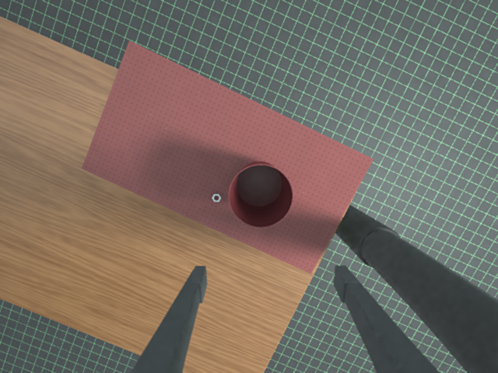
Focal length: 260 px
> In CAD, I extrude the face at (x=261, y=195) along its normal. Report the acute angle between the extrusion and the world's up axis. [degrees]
0 degrees.
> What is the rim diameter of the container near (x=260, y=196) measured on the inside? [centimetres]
9.5 cm.
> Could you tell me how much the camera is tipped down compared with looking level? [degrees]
82 degrees.
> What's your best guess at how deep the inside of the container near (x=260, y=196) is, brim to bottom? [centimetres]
13.5 cm.
